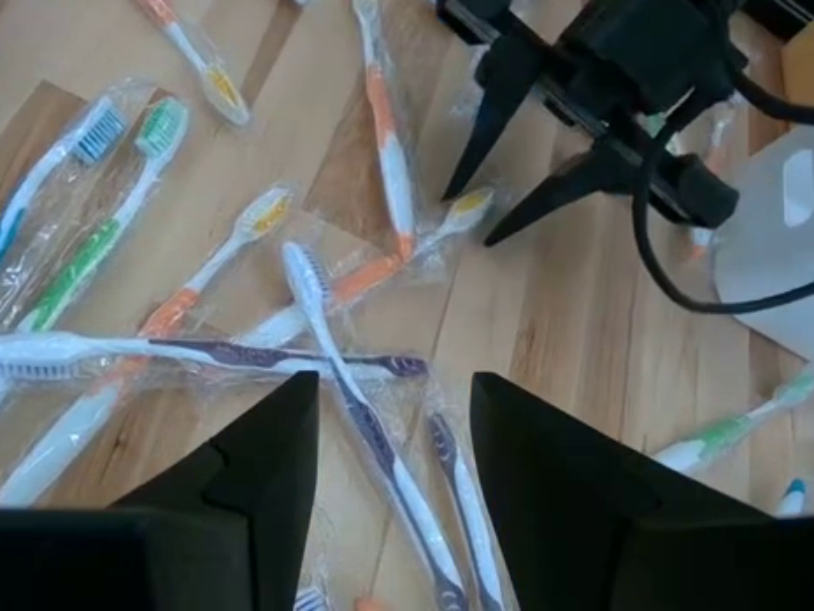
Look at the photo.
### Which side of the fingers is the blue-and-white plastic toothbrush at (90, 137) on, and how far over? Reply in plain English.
Roughly 12 centimeters to the left.

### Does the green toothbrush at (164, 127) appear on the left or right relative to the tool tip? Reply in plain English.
Easy: left.

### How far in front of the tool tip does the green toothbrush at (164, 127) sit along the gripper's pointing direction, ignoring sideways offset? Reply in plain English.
17 centimeters forward.

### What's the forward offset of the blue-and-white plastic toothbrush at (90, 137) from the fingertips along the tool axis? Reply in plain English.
About 16 centimeters.

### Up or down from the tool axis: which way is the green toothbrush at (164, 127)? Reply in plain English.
Go up.

